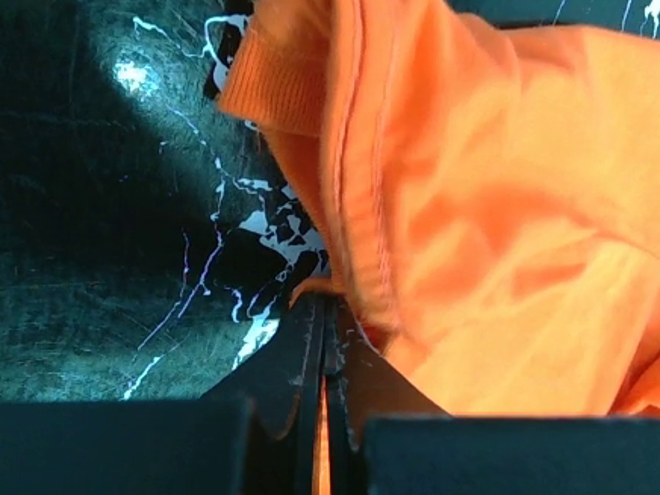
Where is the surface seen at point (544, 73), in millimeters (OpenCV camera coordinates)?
(54, -44, 147)

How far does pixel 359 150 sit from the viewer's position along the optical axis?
4.58 inches

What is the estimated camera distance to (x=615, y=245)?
200 mm

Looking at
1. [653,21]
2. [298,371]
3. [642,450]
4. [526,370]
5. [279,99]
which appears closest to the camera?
[642,450]

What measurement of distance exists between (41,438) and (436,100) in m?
0.11

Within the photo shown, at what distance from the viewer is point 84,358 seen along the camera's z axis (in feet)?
0.41

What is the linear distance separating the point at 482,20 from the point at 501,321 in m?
0.09

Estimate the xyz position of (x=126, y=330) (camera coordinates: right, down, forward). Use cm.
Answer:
(-4.4, 1.8, 12.9)

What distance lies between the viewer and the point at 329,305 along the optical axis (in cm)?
13.6

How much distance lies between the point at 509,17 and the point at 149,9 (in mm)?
89

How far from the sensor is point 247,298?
142mm

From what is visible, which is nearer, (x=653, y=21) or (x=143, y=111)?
(x=143, y=111)

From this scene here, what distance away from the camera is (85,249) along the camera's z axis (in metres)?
0.12

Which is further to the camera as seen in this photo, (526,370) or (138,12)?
(526,370)

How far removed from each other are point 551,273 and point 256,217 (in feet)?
0.33

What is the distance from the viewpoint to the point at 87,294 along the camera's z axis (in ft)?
0.39

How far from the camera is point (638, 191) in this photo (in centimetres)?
19.8

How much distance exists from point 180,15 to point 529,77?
0.279ft

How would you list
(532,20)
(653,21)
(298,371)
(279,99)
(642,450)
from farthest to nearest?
(653,21)
(532,20)
(279,99)
(298,371)
(642,450)

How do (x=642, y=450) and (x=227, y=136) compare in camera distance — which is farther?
(x=227, y=136)

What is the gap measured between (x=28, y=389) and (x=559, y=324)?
0.16m

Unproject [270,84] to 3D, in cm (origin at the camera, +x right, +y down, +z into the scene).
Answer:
(-1.1, -3.2, 11.3)

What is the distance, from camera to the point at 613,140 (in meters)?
0.18
